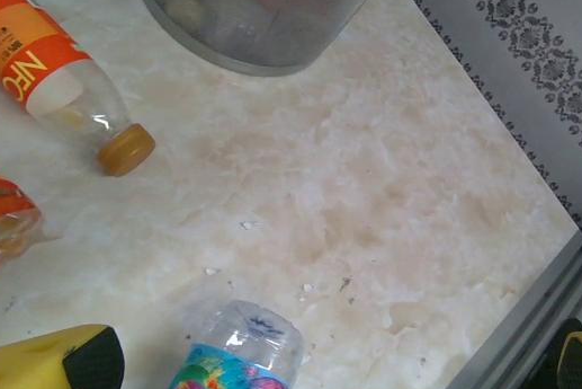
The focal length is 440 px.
(1) If you faced the camera, which of your ears, left or right, would be farther from the bright-labelled bottle at (33, 58)?
Solution: left
(2) If the gripper moved sideways into the bright-labelled bottle at (33, 58), which side of the gripper, right or left, would trail behind the contact, as the camera sees it?
Solution: right
